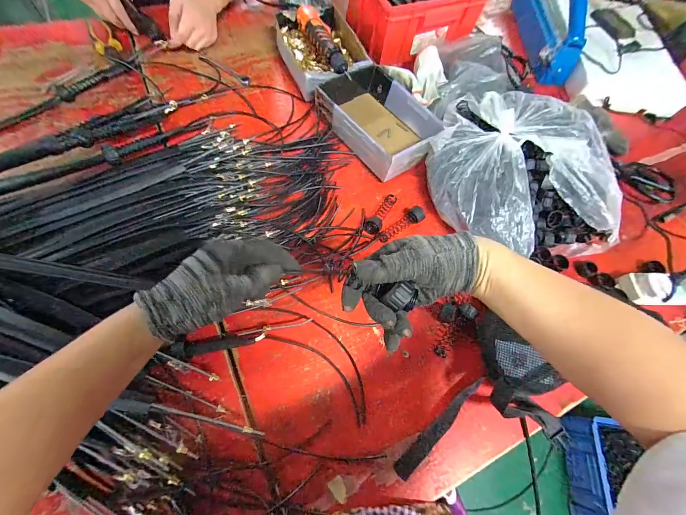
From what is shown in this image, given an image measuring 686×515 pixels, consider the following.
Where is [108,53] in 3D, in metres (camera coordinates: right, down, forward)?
(-0.563, -0.489, 0.706)

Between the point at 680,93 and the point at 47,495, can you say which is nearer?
the point at 47,495

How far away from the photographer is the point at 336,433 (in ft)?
1.39

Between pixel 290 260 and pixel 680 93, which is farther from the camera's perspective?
pixel 680 93

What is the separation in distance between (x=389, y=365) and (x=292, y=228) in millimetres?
288

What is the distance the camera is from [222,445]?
39.9cm

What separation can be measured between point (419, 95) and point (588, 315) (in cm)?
61.5

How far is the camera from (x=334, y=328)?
0.48 meters

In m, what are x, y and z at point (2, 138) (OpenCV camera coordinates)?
(-0.679, -0.236, 0.585)

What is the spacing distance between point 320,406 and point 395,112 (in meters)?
0.64

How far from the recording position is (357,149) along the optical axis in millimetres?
619

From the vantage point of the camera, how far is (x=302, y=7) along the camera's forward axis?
2.415 ft

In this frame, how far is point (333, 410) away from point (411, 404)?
0.388 feet

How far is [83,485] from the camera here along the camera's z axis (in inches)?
13.46

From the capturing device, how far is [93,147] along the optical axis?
516 millimetres

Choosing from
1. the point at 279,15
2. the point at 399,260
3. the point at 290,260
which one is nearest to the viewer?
the point at 399,260

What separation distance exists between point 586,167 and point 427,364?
1.568ft

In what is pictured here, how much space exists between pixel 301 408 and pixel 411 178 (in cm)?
47.6

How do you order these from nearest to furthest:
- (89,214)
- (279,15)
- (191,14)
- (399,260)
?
(399,260) < (89,214) < (191,14) < (279,15)

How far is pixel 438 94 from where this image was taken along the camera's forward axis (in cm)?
69.2

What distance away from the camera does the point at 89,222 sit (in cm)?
44.7

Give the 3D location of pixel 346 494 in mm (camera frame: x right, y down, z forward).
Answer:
(5, 320, 397)

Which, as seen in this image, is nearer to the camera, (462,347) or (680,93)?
(462,347)
